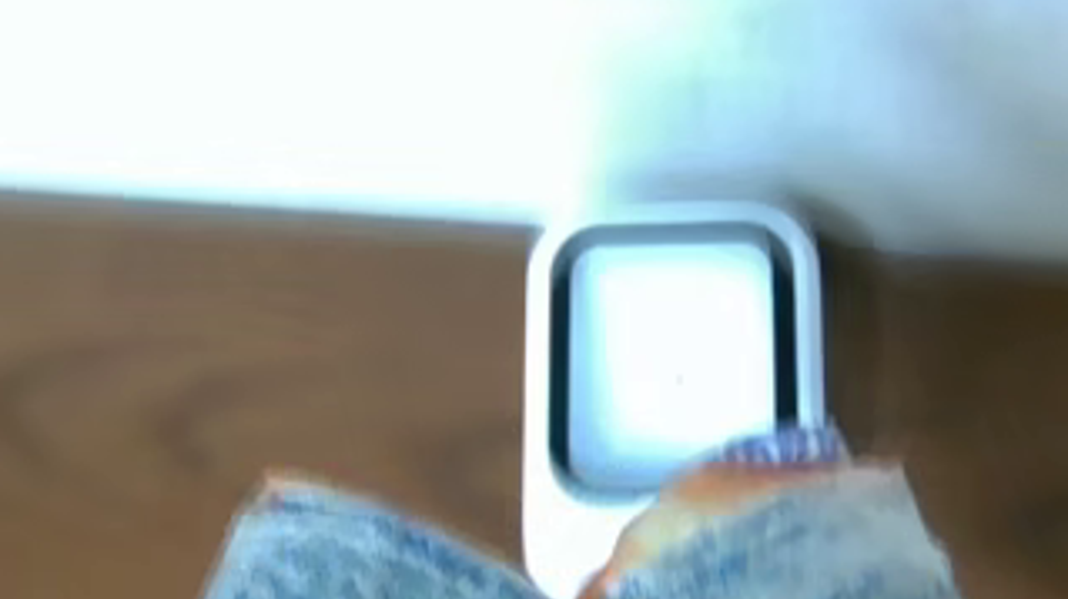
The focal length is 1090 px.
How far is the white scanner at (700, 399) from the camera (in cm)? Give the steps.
Real span ≈ 8.5 cm
Opposite edges: (522, 408), (823, 393)
Span in the image = sqrt((823 - 522)^2 + (408 - 393)^2) = 301 px
Distance from the camera = focal length * real span / span in the image = 1090 * 8.5 / 301 = 30.8 cm
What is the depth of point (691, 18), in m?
0.329
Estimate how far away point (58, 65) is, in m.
0.431
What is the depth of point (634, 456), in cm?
31.6
